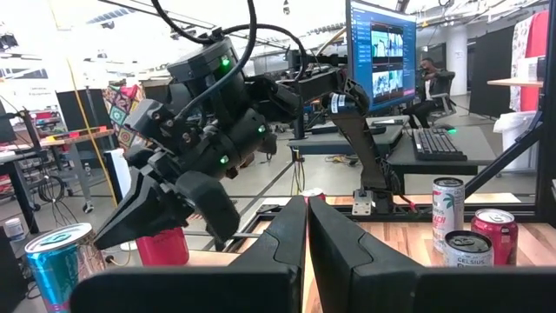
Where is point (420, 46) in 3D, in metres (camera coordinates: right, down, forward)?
(2.485, -1.992, 4.941)

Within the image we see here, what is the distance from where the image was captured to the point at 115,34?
498.4 cm

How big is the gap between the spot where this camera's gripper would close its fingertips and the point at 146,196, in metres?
0.195

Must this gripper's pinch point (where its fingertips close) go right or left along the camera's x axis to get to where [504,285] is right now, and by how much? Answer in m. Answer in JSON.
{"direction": "right", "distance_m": 0.018}

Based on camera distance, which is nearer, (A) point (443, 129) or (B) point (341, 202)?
(B) point (341, 202)

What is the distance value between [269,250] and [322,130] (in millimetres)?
1323

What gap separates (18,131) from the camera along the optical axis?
273.3 centimetres

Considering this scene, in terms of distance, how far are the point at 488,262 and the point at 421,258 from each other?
258 mm

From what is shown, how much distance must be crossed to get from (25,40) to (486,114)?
755.4cm

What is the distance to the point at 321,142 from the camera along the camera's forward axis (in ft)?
3.949

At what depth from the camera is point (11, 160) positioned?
97.22 inches

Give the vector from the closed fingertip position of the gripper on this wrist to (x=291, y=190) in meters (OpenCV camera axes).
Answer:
(0.120, 0.359, 3.260)

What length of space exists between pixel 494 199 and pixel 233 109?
80.4 cm

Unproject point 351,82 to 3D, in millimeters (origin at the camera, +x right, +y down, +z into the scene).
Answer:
(131, -142, 519)

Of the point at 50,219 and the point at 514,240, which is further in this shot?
the point at 50,219

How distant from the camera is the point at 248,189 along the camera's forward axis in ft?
11.963

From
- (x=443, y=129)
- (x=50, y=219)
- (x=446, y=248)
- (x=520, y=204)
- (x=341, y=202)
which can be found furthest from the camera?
(x=50, y=219)

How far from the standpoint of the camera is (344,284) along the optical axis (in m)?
0.063

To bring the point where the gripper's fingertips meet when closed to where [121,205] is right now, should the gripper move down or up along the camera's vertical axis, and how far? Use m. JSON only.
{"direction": "down", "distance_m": 0.025}

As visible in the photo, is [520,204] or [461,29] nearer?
[520,204]

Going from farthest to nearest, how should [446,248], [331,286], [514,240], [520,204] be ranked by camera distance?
[520,204] > [514,240] > [446,248] > [331,286]

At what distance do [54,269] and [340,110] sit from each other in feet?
1.596

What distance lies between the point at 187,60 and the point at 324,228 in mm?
242

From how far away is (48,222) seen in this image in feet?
10.199

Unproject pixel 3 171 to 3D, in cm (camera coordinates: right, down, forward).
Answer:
(-255.5, 11.6, 256.5)

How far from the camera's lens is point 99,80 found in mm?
5093

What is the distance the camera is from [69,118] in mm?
4400
